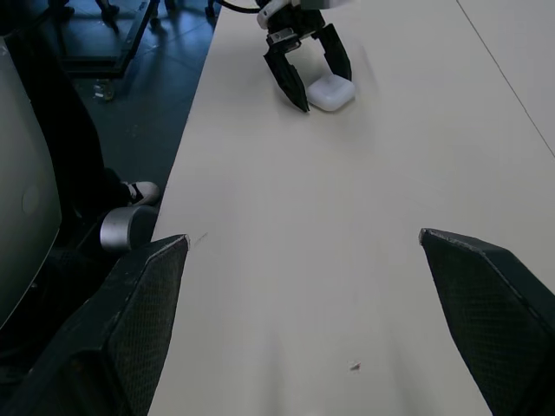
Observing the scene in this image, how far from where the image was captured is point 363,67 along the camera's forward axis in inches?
16.21

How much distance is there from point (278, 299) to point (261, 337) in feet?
0.10

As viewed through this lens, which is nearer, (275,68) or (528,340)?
(528,340)

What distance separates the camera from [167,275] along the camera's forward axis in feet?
0.28

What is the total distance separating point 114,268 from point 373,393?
0.19 metres

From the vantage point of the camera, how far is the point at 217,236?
286 millimetres

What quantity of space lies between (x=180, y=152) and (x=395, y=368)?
0.898 feet

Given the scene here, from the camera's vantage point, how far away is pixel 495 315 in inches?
2.74

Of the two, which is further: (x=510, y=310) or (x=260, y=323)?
(x=260, y=323)

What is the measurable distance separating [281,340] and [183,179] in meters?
0.18

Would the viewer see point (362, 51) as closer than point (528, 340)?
No

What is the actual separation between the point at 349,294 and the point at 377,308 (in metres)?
0.02

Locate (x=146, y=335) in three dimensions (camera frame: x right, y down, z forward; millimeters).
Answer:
(-28, 26, 69)

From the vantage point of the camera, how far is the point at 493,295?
7.0 centimetres

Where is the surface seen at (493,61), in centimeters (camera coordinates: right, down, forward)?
(26.7, -18.6, 41.8)

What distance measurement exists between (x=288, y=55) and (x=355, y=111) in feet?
0.45

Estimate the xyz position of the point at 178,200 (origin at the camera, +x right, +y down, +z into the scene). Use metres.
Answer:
(-0.094, -0.008, 0.311)

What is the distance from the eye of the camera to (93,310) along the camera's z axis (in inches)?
2.43

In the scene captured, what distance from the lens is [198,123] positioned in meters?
0.37

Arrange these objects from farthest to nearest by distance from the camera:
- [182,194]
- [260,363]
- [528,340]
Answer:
[182,194] → [260,363] → [528,340]

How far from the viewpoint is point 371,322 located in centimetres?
23.1

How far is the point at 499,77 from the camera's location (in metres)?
0.40

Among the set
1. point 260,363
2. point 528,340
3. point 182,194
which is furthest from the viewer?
point 182,194
